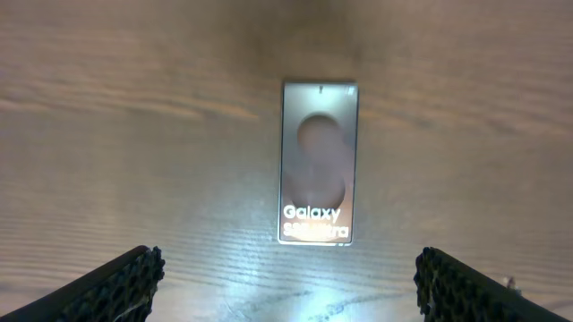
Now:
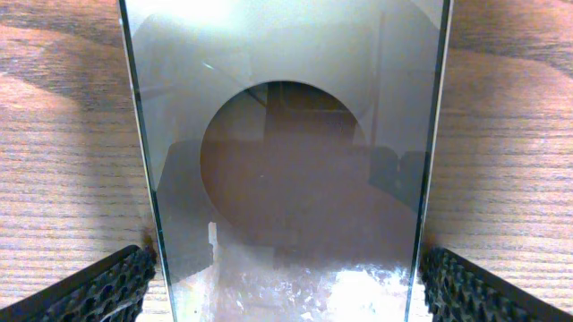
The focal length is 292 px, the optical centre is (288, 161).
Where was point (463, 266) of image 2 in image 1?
on the gripper
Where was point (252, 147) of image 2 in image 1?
[306, 132]
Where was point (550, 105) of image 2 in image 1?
[387, 124]
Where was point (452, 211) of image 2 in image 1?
[364, 155]
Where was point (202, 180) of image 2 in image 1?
[291, 141]
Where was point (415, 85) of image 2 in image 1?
[350, 117]
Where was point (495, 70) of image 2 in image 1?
[371, 114]
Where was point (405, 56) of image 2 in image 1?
[347, 110]
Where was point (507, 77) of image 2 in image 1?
[374, 116]
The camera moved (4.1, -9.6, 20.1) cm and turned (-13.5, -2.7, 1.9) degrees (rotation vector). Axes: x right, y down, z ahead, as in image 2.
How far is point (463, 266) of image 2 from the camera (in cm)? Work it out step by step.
Match in image 1: it moves with the camera, so can't triangulate
Depth: about 8.0 cm
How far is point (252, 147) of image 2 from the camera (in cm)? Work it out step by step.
Match in image 1: (306, 132)
Lens distortion: small
Corrected for the turn = (306, 132) rotated by (13.5, 2.7, -1.9) degrees = (319, 58)
Disparity in y = 58 - 147 = -89 px
Pixels from centre = 58 - 161 = -103 px
Depth = (focal length * move down - pixels from centre * move ahead) / disparity = (292 * (-9.6) - (-103) * 20.1) / (-89) = (-2803.2 - (-2070.3)) / (-89) = -732.9 / (-89) = 8.2 cm
